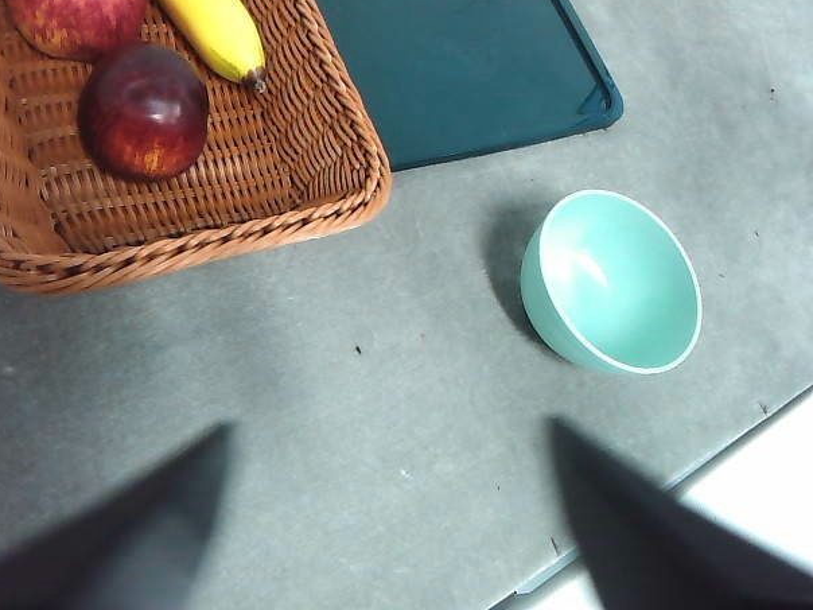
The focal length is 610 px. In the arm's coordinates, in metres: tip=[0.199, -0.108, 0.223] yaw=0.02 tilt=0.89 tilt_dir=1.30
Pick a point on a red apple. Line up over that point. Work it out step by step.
Red apple: at (74, 4)
Spot straight below the gripper: (253, 534)
Offset right in the image: about -0.118 m
Offset up in the image: about 0.222 m
Image right, in the arm's axes = (cos(yaw), sin(yaw)) = (cos(0.02), sin(0.02)) = (1.000, 0.020)
Image up, in the arm's axes = (-sin(yaw), cos(yaw)) = (-0.020, 1.000)
Move = offset right * image right + offset up * image up = -0.118 * (1.000, 0.020) + 0.222 * (-0.020, 1.000) = (-0.122, 0.220) m
New position = tip + move = (0.199, -0.108) + (-0.122, 0.220) = (0.077, 0.112) m
Length of the move = sqrt((-0.122)^2 + 0.220^2) = 0.252 m
Lined up before moving (within 0.02 m)? 0.252 >= 0.02, so no
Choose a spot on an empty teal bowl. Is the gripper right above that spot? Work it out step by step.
Empty teal bowl: at (611, 280)
Spot straight below the gripper: (253, 534)
Offset right in the image: about 0.236 m
Offset up in the image: about 0.174 m
Image right, in the arm's axes = (cos(yaw), sin(yaw)) = (cos(0.02), sin(0.02)) = (1.000, 0.020)
Image up, in the arm's axes = (-sin(yaw), cos(yaw)) = (-0.020, 1.000)
Move = offset right * image right + offset up * image up = 0.236 * (1.000, 0.020) + 0.174 * (-0.020, 1.000) = (0.233, 0.179) m
New position = tip + move = (0.199, -0.108) + (0.233, 0.179) = (0.432, 0.071) m
Length of the move = sqrt(0.233^2 + 0.179^2) = 0.294 m
Lined up (within 0.02 m)? 0.294 >= 0.02, so no
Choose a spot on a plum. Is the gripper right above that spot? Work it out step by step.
Plum: at (144, 113)
Spot straight below the gripper: (253, 534)
Offset right in the image: about -0.078 m
Offset up in the image: about 0.170 m
Image right, in the arm's axes = (cos(yaw), sin(yaw)) = (cos(0.02), sin(0.02)) = (1.000, 0.020)
Image up, in the arm's axes = (-sin(yaw), cos(yaw)) = (-0.020, 1.000)
Move = offset right * image right + offset up * image up = -0.078 * (1.000, 0.020) + 0.170 * (-0.020, 1.000) = (-0.081, 0.168) m
New position = tip + move = (0.199, -0.108) + (-0.081, 0.168) = (0.118, 0.060) m
Length of the move = sqrt((-0.081)^2 + 0.168^2) = 0.187 m
Lined up (within 0.02 m)? 0.187 >= 0.02, so no
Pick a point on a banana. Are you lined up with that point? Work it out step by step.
Banana: at (210, 20)
Spot straight below the gripper: (253, 534)
Offset right in the image: about -0.058 m
Offset up in the image: about 0.254 m
Image right, in the arm's axes = (cos(yaw), sin(yaw)) = (cos(0.02), sin(0.02)) = (1.000, 0.020)
Image up, in the arm's axes = (-sin(yaw), cos(yaw)) = (-0.020, 1.000)
Move = offset right * image right + offset up * image up = -0.058 * (1.000, 0.020) + 0.254 * (-0.020, 1.000) = (-0.063, 0.253) m
New position = tip + move = (0.199, -0.108) + (-0.063, 0.253) = (0.136, 0.145) m
Length of the move = sqrt((-0.063)^2 + 0.253^2) = 0.261 m
Lined up (within 0.02 m)? 0.261 >= 0.02, so no
